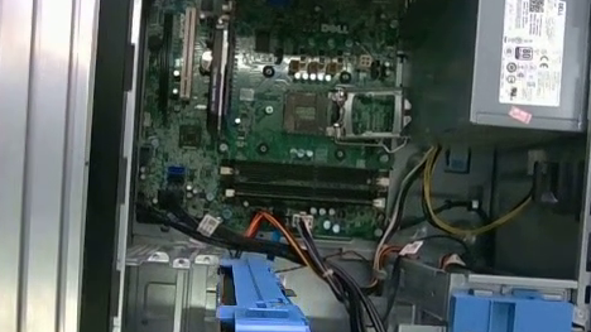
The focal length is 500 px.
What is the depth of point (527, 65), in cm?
34.6
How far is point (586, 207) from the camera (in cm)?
33.8
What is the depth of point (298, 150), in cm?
48.7
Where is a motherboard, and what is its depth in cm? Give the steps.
Location: (273, 102)
Opposite edges: (265, 208), (282, 1)
Span in pixels = √((282 - 265)² + (208 - 1)²) = 208 px
Physical span ≈ 20.2 cm
Distance = focal length · physical span / span in pixels = 500 · 20.2 / 208 = 48.6 cm
